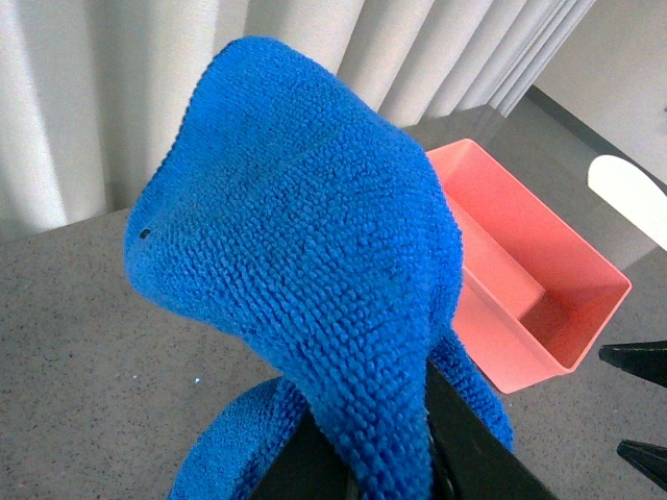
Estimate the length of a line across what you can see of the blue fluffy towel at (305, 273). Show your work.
Real size: about 7.4 cm
Endpoints: (156, 303), (461, 243)
Size in pixels = sqrt((461 - 156)^2 + (303 - 243)^2) = 311 px
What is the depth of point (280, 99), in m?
0.125
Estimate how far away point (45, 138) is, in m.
0.376
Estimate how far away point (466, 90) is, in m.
0.854
